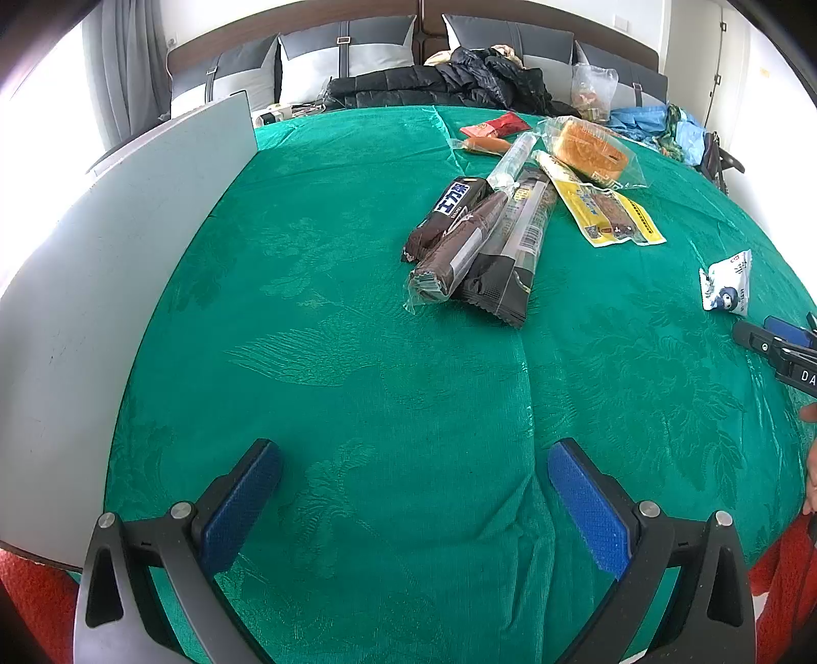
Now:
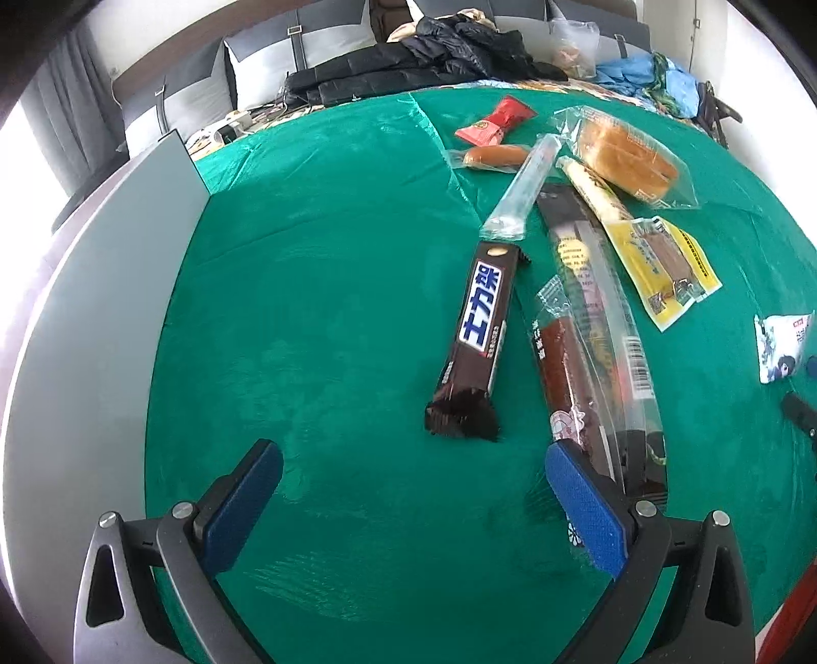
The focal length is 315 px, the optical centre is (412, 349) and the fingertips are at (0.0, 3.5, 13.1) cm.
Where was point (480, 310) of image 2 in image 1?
[451, 199]
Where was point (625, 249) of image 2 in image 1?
[569, 196]
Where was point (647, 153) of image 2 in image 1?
[599, 143]
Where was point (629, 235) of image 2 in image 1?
[574, 189]
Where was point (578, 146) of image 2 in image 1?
[550, 143]
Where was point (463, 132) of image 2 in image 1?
[466, 129]
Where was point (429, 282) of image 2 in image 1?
[417, 196]
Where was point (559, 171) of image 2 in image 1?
[533, 159]
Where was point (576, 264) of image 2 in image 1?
[521, 196]
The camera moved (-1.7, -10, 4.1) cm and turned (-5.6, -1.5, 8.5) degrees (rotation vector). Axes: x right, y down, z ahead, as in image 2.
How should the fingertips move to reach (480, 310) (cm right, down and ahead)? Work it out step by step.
In image 1: (451, 199)
Lens distortion: too large to triangulate
Depth ≈ 13.8 cm
Right of the camera = (x - centre x) * depth / focal length = (480 - 412) * 13.8 / 315 = 3.0 cm
Down from the camera = (y - centre y) * depth / focal length = (310 - 349) * 13.8 / 315 = -1.7 cm
Offset = (right, down, depth) - fingertips = (3.0, -1.7, 13.8) - (0.0, 3.5, 13.1) = (3.0, -5.2, 0.7) cm
Between the fingers? no
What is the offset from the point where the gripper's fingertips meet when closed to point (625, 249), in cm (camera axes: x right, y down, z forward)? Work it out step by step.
In image 1: (569, 196)
Lens distortion: too large to triangulate
Depth ≈ 14.9 cm
Right of the camera ≈ 12.7 cm
Down from the camera ≈ -6.0 cm
Offset = (right, down, depth) - fingertips = (12.7, -6.0, 14.9) - (0.0, 3.5, 13.1) = (12.7, -9.5, 1.8) cm
Between the fingers? no
